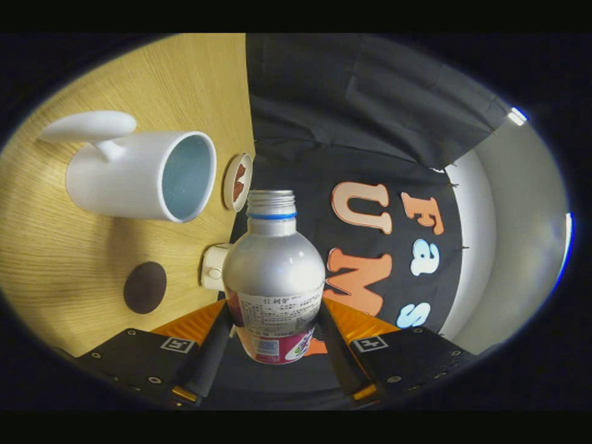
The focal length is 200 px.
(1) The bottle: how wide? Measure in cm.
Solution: I'd say 6.0cm.
